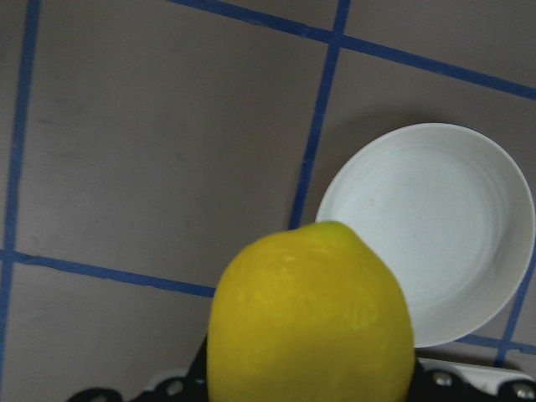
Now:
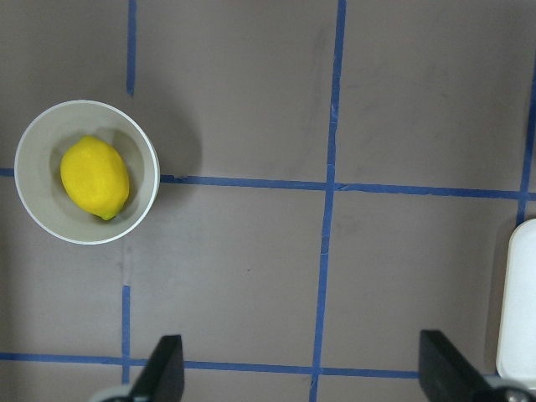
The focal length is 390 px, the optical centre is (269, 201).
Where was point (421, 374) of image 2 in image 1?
on the gripper
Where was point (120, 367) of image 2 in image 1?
out of view
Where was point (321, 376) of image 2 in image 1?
out of view
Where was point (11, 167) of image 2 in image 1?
out of view
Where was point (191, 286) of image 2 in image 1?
out of view
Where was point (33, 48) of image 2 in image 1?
out of view
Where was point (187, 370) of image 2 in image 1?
out of view
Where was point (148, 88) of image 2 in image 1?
out of view
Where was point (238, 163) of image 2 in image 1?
out of view
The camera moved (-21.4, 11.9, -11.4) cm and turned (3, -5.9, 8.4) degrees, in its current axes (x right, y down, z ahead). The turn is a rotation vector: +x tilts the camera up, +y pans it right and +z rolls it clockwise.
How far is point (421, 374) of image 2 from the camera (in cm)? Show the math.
In image 1: it moves with the camera, so can't triangulate
Estimated depth ≈ 13.8 cm
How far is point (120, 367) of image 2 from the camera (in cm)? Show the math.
In image 1: out of view, so can't triangulate
Estimated depth ≈ 50.3 cm
